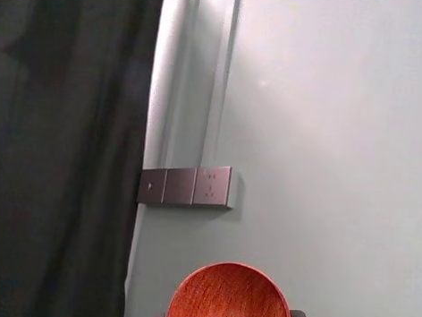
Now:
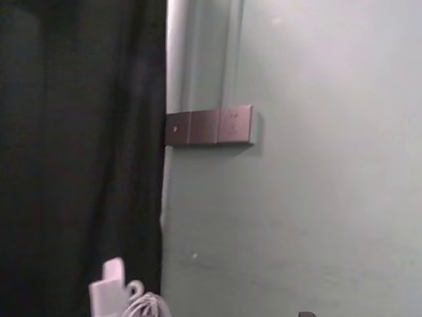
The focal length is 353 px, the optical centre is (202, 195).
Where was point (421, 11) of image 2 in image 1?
[409, 83]
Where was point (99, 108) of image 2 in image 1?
[68, 158]
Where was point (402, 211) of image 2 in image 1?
[395, 297]
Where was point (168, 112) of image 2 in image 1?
[144, 168]
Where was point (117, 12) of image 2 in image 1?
[100, 64]
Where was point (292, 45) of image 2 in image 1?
[277, 108]
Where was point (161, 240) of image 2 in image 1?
[123, 308]
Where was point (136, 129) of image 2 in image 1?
[107, 183]
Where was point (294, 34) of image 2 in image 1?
[279, 97]
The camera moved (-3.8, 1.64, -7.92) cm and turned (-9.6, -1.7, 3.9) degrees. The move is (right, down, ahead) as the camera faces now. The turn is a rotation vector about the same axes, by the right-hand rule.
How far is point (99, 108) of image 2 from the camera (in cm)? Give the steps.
Match in image 1: (68, 158)
Lens distortion: small
Corrected for the turn = (68, 158) rotated by (9.6, 1.7, -3.9) degrees = (72, 107)
Disparity in x = 72 - 99 = -27 px
Pixels from centre = 72 - 202 = -130 px
Depth = (focal length * move right - pixels from centre * move ahead) / disparity = (353 * (-3.8) - (-130) * (-7.92)) / (-27) = (-1341.4 - 1029.6) / (-27) = -2371 / (-27) = 87.8 cm
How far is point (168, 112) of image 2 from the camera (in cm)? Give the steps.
Match in image 1: (144, 168)
Lens distortion: small
Corrected for the turn = (144, 168) rotated by (9.6, 1.7, -3.9) degrees = (150, 111)
Disparity in x = 150 - 168 = -18 px
Pixels from centre = 150 - 202 = -52 px
Depth = (focal length * move right - pixels from centre * move ahead) / disparity = (353 * (-3.8) - (-52) * (-7.92)) / (-18) = (-1341.4 - 411.84) / (-18) = -1753.24 / (-18) = 97.4 cm
